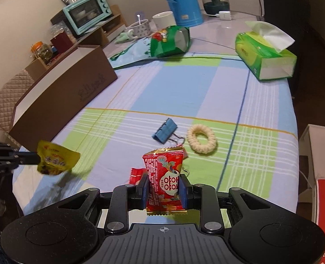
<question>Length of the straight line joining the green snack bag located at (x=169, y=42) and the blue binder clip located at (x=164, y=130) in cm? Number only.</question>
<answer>26.3</answer>
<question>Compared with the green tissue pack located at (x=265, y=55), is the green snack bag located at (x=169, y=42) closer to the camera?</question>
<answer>no</answer>
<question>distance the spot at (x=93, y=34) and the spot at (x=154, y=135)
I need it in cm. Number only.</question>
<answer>136.2</answer>
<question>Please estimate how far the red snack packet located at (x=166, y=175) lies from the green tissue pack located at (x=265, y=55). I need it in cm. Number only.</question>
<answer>29.4</answer>
